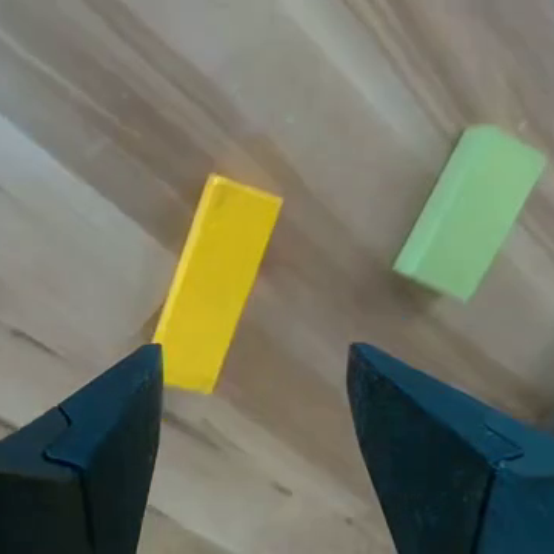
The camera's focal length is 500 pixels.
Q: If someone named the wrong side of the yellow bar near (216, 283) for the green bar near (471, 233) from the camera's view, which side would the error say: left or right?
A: Left.
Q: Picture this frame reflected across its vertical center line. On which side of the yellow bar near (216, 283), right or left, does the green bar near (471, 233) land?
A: Left.
